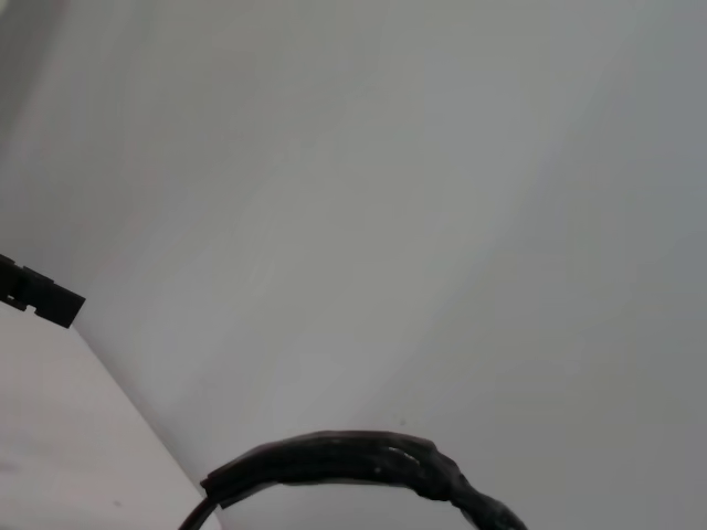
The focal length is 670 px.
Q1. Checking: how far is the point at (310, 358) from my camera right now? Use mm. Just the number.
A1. 544

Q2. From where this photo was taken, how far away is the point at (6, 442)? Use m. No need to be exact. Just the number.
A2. 0.49

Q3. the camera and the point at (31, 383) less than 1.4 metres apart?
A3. Yes

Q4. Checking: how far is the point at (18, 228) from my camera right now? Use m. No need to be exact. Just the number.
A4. 0.93

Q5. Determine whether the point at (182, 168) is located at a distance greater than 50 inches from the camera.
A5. No

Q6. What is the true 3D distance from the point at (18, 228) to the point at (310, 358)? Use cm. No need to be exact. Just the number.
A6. 59

